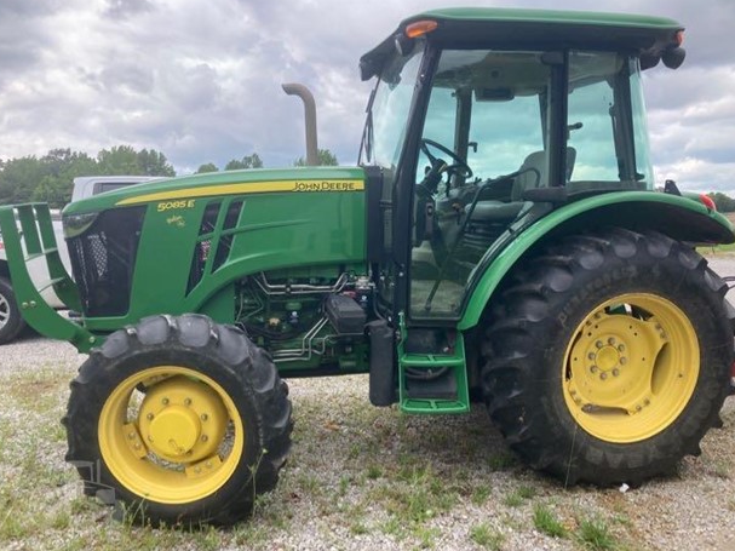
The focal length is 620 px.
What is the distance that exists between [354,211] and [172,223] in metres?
0.96

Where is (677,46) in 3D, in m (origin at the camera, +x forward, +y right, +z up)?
(3.24, 1.63, 1.20)

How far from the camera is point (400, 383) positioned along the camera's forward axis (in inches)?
123

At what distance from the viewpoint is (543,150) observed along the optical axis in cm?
325

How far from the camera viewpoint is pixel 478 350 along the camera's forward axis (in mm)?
3303

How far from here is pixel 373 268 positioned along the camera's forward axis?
11.2 feet

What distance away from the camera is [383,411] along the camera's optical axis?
4.26 meters

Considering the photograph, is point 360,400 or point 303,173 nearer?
point 303,173

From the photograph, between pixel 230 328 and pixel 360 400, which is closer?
pixel 230 328

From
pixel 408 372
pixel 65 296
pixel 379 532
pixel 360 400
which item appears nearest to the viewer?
pixel 379 532

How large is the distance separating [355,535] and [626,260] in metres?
1.82

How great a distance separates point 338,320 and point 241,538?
3.66 ft

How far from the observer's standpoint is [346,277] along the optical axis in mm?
3408

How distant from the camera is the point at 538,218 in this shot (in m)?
3.20

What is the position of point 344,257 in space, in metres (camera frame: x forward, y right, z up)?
(3.33, -0.12, 0.10)

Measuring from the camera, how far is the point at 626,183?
3334 millimetres

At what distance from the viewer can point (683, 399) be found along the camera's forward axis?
322 cm

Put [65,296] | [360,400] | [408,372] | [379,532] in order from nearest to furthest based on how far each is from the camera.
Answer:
1. [379,532]
2. [408,372]
3. [65,296]
4. [360,400]

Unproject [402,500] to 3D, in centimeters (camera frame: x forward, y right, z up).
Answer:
(298, 17, -109)

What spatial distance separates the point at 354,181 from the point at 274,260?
0.60 meters

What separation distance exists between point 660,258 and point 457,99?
131 cm

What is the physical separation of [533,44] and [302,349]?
6.56 ft
